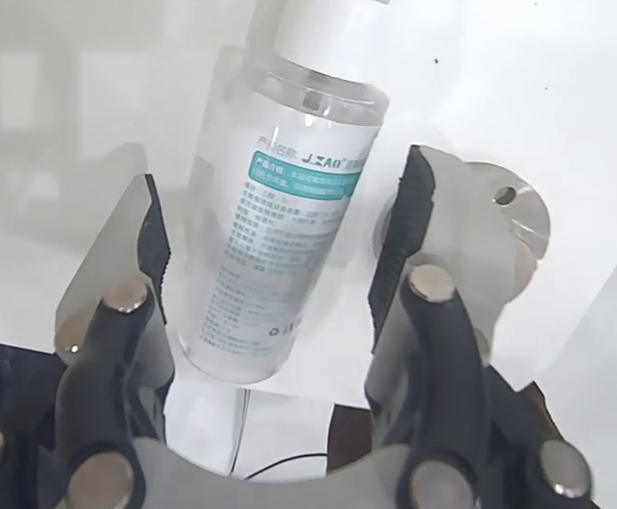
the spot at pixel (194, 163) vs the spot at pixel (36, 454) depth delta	8 centimetres
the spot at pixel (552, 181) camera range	16 centimetres
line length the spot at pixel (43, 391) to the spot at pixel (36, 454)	1 centimetre
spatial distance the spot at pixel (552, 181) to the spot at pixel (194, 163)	12 centimetres
